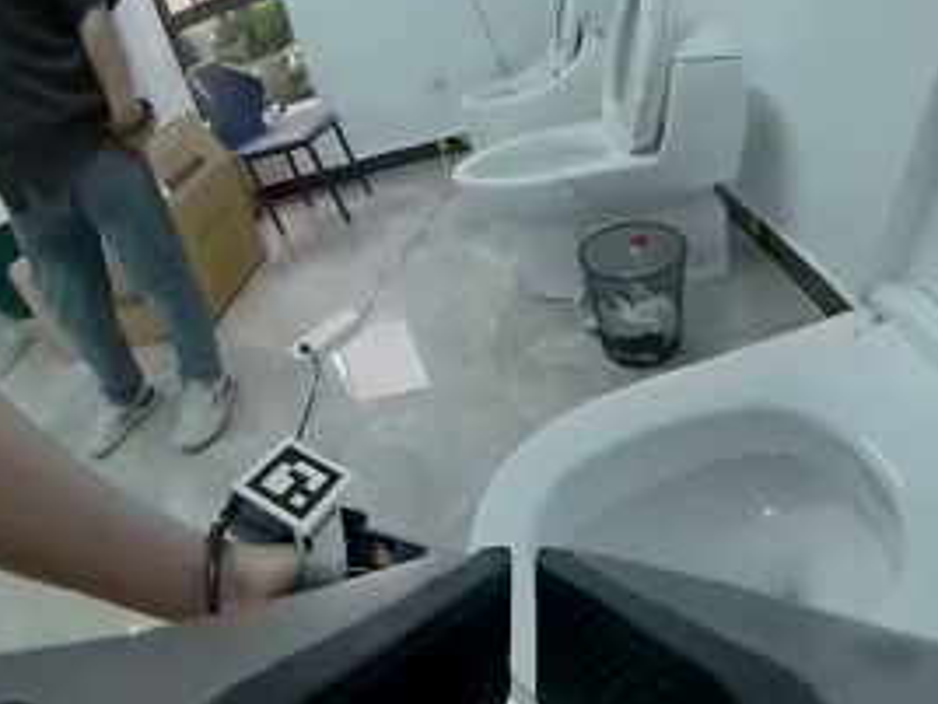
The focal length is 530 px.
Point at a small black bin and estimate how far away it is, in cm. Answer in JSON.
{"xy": [635, 292], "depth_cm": 108.5}
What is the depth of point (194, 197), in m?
1.704
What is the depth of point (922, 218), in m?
0.504
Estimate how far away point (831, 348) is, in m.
0.536
